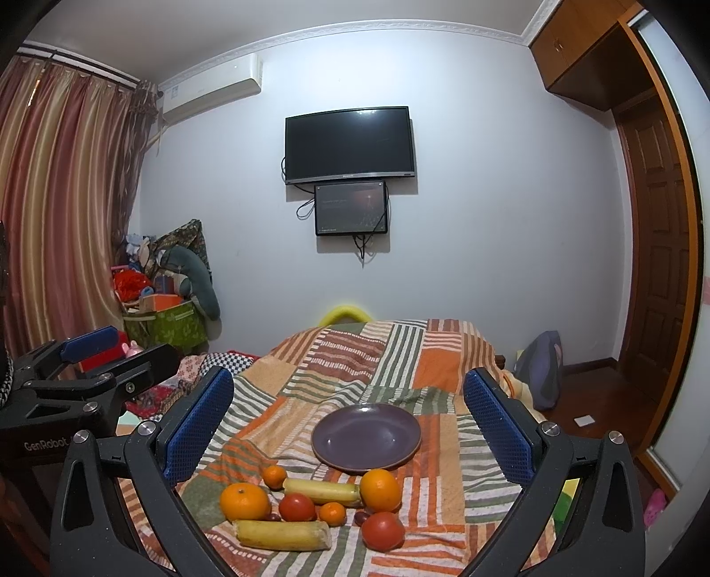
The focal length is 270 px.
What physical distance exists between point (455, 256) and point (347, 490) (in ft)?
4.570

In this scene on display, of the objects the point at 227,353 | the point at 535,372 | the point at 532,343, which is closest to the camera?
the point at 227,353

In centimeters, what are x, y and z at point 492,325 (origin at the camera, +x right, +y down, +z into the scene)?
(88.3, 18.9, 148.7)

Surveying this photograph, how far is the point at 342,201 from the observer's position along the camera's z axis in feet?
4.655

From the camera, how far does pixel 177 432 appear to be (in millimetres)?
68

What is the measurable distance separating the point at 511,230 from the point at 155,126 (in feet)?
9.146

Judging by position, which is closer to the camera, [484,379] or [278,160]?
[484,379]

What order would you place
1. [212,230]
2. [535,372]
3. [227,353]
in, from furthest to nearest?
[212,230] → [535,372] → [227,353]

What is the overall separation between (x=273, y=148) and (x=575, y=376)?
8.589ft

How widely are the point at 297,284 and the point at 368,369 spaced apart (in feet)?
3.339

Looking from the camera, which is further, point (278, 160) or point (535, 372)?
point (278, 160)

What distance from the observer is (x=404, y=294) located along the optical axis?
1.538 m

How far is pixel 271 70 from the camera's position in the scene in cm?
137.5

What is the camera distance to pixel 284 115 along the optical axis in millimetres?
1438

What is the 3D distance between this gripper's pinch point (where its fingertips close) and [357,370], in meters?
0.593

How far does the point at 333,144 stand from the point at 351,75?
552mm

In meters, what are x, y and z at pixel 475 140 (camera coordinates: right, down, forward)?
(0.756, -0.907, 1.304)

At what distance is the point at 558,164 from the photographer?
122.5 cm

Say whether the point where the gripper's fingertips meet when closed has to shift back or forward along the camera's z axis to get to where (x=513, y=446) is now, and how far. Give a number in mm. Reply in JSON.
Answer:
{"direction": "back", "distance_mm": 61}

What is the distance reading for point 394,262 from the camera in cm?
151.5

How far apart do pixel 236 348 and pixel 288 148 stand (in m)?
1.340

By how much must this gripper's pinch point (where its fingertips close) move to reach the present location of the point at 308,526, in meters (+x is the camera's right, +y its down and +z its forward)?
(-0.043, 0.217, 0.089)

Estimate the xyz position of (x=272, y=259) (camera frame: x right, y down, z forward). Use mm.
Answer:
(-450, -212, 1618)

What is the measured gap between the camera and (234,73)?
1.274 m

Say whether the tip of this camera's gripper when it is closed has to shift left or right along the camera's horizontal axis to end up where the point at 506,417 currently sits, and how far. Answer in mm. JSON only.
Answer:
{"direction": "right", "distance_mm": 55}

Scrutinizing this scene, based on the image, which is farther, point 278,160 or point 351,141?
point 278,160

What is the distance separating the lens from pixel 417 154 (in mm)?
1380
